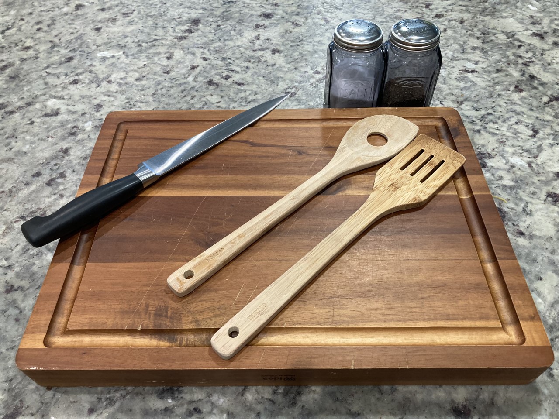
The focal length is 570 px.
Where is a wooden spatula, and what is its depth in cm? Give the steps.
Pixel: (383, 199)
Endpoints: (215, 351), (448, 148)
Span in the image = √((448 − 215)² + (351 − 148)²) = 309 px
Real span ≈ 30.9 cm
Distance = focal length × real span ÷ span in the image = 570 × 30.9 ÷ 309 = 57.0 cm
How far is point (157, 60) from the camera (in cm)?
88.2
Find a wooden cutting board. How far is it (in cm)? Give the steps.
Pixel: (321, 334)
Endpoints: (55, 260), (521, 276)
Span in the image = √((521 − 55)² + (276 − 260)²) = 466 px
Real span ≈ 43.8 cm
Distance = focal length × real span ÷ span in the image = 570 × 43.8 ÷ 466 = 53.6 cm
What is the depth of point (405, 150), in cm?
62.5
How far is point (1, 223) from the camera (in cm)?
64.9
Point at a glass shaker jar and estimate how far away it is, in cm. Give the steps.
Pixel: (354, 65)
Endpoints: (347, 107), (362, 19)
Span in the image = √((362 − 347)² + (107 − 19)²) = 89 px
Real span ≈ 10.4 cm
Distance = focal length × real span ÷ span in the image = 570 × 10.4 ÷ 89 = 66.6 cm
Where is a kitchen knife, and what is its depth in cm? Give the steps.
Pixel: (135, 181)
Endpoints: (28, 239), (287, 94)
Span in the image = √((287 − 28)² + (239 − 94)²) = 297 px
Real span ≈ 30.6 cm
Distance = focal length × real span ÷ span in the image = 570 × 30.6 ÷ 297 = 58.7 cm
